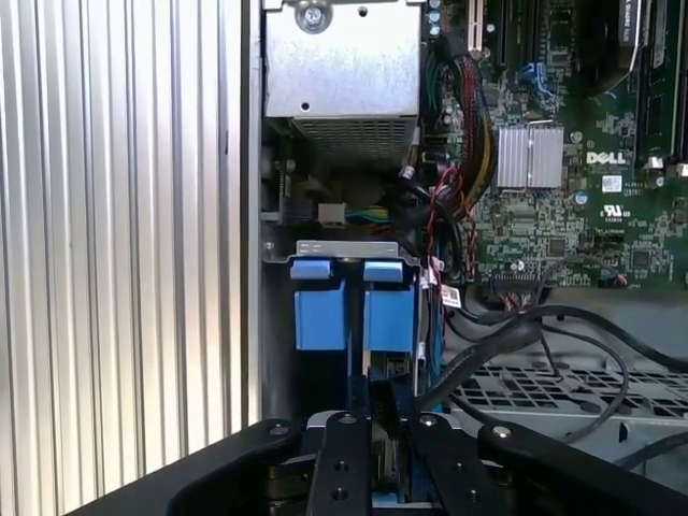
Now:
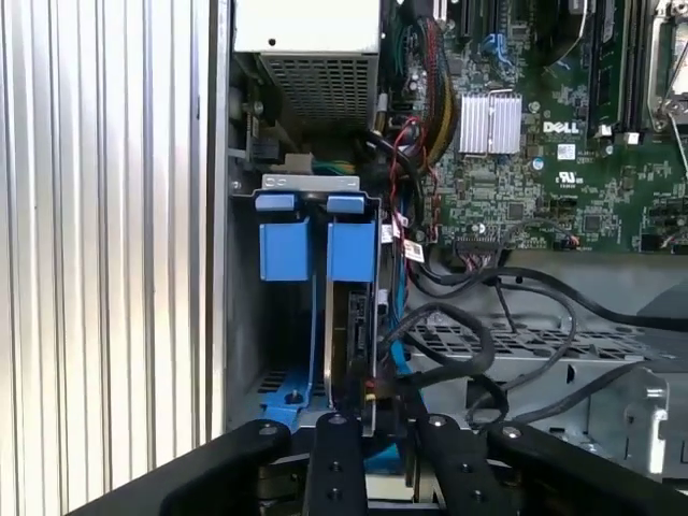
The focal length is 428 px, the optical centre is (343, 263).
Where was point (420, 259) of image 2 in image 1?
[458, 304]
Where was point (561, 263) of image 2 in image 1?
[607, 300]
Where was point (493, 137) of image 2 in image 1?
[533, 170]
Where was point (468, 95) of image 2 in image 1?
[505, 126]
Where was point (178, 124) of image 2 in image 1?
[207, 160]
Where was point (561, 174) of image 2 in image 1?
[606, 208]
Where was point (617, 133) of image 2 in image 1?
[669, 165]
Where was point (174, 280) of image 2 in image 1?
[205, 316]
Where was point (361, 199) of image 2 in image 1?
[400, 266]
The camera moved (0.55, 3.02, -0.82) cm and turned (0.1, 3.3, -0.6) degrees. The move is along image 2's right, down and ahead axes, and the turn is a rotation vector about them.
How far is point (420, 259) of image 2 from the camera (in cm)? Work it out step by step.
Match in image 1: (458, 304)
Lens distortion: small
Without the rotation = (458, 304) rotated by (-0.1, -3.3, 0.6) degrees = (432, 305)
Shift in y = 305 - 259 = 46 px
Pixels from centre = 305 - 263 = 42 px
Depth = (focal length * move down - pixels from centre * move ahead) / shift = (428 * 3.02 - 42 * (-0.82)) / 46 = (1292.56 - (-34.44)) / 46 = 1327 / 46 = 28.8 cm
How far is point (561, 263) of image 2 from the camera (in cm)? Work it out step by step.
Match in image 1: (607, 300)
Lens distortion: small
Without the rotation = (607, 300) rotated by (-0.1, -3.3, 0.6) degrees = (574, 302)
Shift in y = 302 - 263 = 39 px
Pixels from centre = 302 - 263 = 39 px
Depth = (focal length * move down - pixels from centre * move ahead) / shift = (428 * 3.02 - 39 * (-0.82)) / 39 = (1292.56 - (-31.98)) / 39 = 1324.54 / 39 = 34.0 cm
